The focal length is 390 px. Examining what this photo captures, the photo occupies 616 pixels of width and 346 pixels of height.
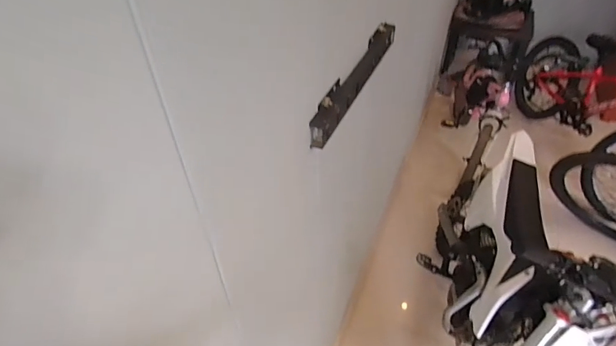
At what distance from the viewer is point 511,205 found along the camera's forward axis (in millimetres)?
1295

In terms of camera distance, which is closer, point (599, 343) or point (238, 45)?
point (238, 45)

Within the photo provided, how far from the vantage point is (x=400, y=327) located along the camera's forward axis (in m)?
1.519

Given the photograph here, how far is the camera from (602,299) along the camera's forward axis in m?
0.821

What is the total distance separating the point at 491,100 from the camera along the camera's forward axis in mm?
2079

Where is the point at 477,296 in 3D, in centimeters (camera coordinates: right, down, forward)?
(49.2, 35.9, 112.4)

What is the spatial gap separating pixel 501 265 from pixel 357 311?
2.011 feet

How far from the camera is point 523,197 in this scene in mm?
1291

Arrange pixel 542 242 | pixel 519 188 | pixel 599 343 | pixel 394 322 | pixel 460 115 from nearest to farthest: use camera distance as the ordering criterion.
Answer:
pixel 599 343 → pixel 542 242 → pixel 519 188 → pixel 394 322 → pixel 460 115

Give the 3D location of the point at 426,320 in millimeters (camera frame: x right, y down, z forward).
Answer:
(469, 586, 1536)

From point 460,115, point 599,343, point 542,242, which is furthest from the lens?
point 460,115

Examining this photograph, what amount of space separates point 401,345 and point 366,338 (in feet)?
0.539

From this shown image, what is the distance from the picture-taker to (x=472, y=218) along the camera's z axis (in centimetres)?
139.2

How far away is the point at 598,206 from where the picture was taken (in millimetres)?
2028

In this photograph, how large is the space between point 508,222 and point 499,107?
3.001ft

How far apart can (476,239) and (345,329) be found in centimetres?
58.0

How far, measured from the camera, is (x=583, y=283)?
2.761ft

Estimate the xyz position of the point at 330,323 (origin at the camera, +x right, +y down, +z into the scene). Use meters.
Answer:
(0.083, 0.571, 1.467)

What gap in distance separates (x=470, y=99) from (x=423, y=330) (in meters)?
1.549

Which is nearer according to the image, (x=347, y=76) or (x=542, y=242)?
(x=347, y=76)

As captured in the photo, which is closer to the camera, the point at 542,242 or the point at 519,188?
the point at 542,242

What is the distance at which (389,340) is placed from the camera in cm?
148.7

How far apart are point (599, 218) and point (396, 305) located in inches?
52.70
